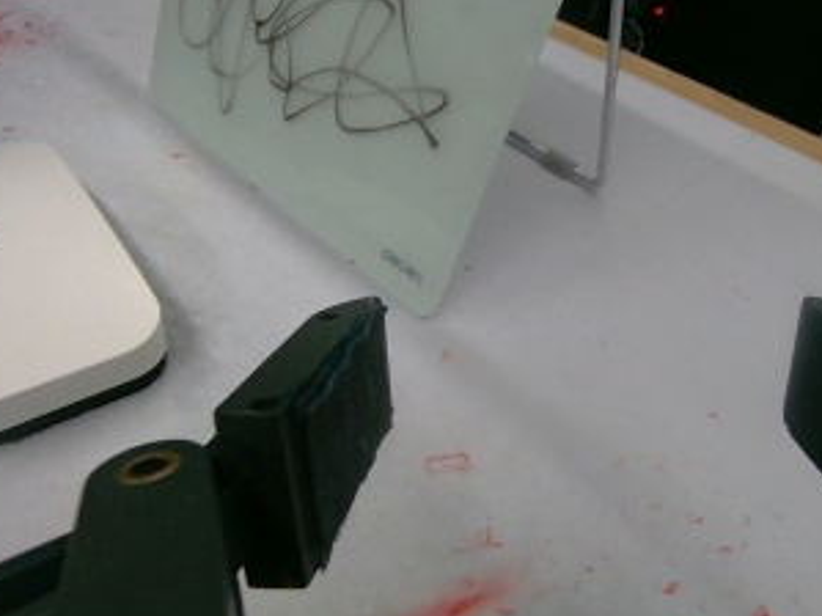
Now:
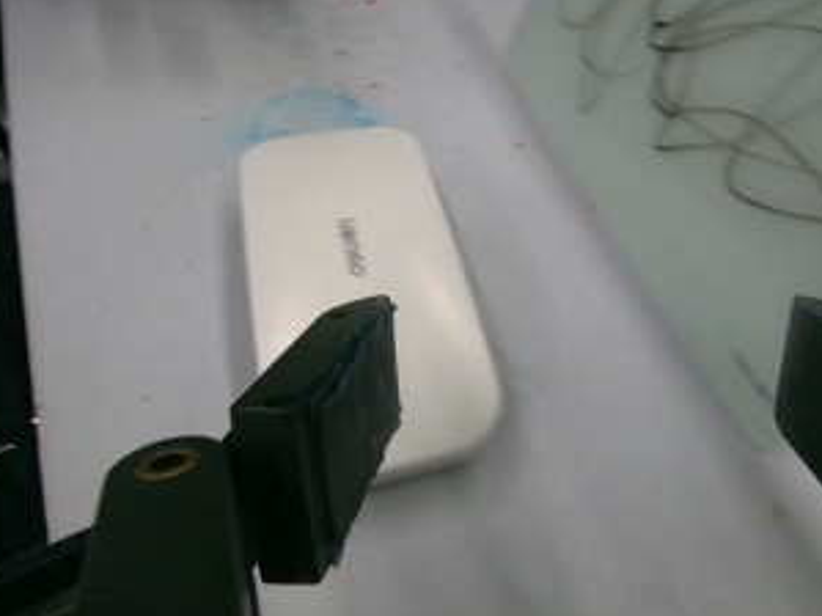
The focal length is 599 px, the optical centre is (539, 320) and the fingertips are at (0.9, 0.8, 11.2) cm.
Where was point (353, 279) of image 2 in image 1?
out of view
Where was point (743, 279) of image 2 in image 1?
[370, 191]
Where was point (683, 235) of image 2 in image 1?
[322, 178]
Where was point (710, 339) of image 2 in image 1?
[363, 250]
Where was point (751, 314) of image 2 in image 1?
[384, 216]
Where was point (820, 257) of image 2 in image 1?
[409, 150]
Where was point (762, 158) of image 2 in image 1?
[355, 95]
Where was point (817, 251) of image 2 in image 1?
[407, 147]
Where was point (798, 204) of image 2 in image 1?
[386, 118]
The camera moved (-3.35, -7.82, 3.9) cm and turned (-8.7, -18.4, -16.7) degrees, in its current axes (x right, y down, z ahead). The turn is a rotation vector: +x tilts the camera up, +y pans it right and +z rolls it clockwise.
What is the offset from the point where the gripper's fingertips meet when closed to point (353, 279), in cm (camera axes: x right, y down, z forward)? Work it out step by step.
In image 1: out of view, so can't triangulate
Depth by eye ≈ 18.1 cm
Right of the camera = (x − centre x) × depth / focal length = (353 − 539) × 18.1 / 599 = -5.6 cm
Down from the camera = (y − centre y) × depth / focal length = (279 − 320) × 18.1 / 599 = -1.2 cm
From the fingertips = (right, down, depth) − fingertips = (-5.6, -1.2, 18.1) − (0.9, 0.8, 11.2) = (-6.5, -2.0, 6.9) cm
Would closing now pinch that exact spot? no
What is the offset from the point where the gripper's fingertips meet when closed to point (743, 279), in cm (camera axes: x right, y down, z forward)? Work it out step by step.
In image 1: (370, 191)
Lens distortion: small
Corrected for the turn = (370, 191) rotated by (8.7, 18.4, 16.7) degrees = (619, 81)
Parallax in y = 81 − 279 = -198 px
Pixels from centre = 81 − 320 = -239 px
Depth = (focal length × move down − pixels from centre × move ahead) / parallax = (599 × (-7.82) − (-239) × 3.9) / (-198) = (-4684.18 − (-932.1)) / (-198) = -3752.08 / (-198) = 18.9 cm
Right of the camera = (x − centre x) × depth / focal length = (743 − 539) × 18.9 / 599 = 6.4 cm
Down from the camera = (y − centre y) × depth / focal length = (279 − 320) × 18.9 / 599 = -1.3 cm
From the fingertips = (right, down, depth) − fingertips = (6.4, -1.3, 18.9) − (0.9, 0.8, 11.2) = (5.5, -2.1, 7.7) cm
Would closing now pinch that exact spot? no
